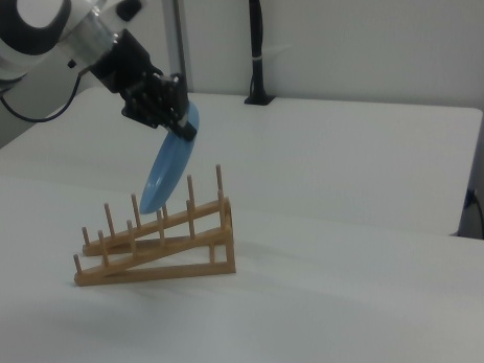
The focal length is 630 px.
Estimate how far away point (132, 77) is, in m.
0.851
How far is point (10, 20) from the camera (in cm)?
72.3
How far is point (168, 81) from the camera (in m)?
0.856
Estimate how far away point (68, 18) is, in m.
0.797
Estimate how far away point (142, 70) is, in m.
0.853
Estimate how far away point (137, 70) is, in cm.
85.1
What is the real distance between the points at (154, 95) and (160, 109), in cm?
2.2
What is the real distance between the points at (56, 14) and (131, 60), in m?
0.127
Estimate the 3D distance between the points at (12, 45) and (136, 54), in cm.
18.1
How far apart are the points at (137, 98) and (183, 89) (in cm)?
6.9
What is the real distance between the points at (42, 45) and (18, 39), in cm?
3.0
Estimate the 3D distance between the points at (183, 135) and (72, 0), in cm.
24.8
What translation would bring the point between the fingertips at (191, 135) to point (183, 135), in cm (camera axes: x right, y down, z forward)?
-1.3, 0.1, -0.5
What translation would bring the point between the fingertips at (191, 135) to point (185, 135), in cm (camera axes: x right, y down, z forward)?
-1.0, 0.2, -1.2
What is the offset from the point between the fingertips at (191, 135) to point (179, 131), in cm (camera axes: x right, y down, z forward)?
-1.9, -0.5, -0.9
